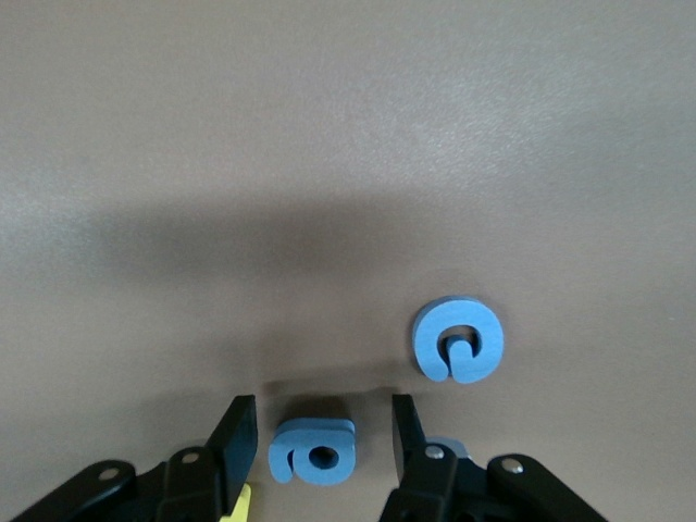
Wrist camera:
**Determine the distance from the spot at column 610, row 339 to the spot at column 390, row 385. Measure in centimeters. Answer in JSON.**
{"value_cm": 8.3}

**Determine the distance from the spot at column 384, row 481 to the spot at column 521, row 266. Measure in centimeters. Answer in JSON.**
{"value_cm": 9.9}

**Determine the distance from the spot at column 539, row 158 to the spot at column 82, row 201. Measure in centimeters. Answer in JSON.**
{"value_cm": 16.1}

**What's the depth to the spot at column 521, row 266? Measure in centimeters. Answer in JSON.**
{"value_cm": 15.0}

**The spot at column 610, row 339 is how far from the camera? Measure in centimeters. Answer in JSON.**
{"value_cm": 15.3}

**How far from the camera would you say the spot at column 252, row 224 is? Measure in centimeters. Answer in JSON.**
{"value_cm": 14.9}

**Is the spot at column 390, row 385 less than 7.5 centimetres out from the lens? Answer in JSON.**
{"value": false}

**nearer the camera? the spot at column 539, row 158 or the spot at column 384, row 481
Answer in JSON.**
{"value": "spot at column 539, row 158"}

